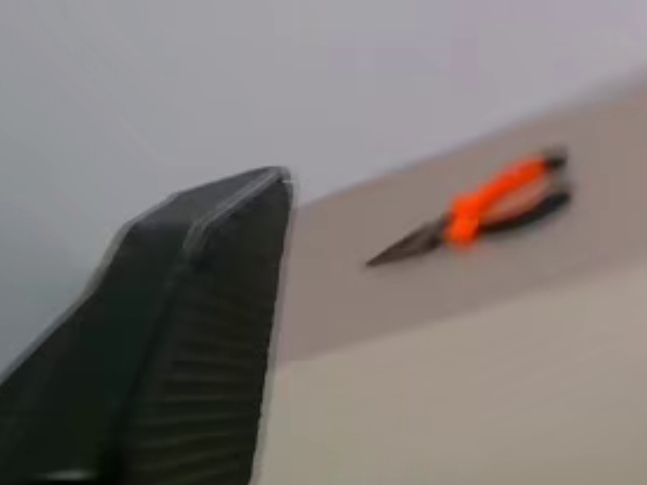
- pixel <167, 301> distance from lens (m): 0.070
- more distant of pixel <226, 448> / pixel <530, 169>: pixel <530, 169>
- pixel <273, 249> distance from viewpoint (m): 0.098
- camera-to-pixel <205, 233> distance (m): 0.077
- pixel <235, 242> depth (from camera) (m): 0.084
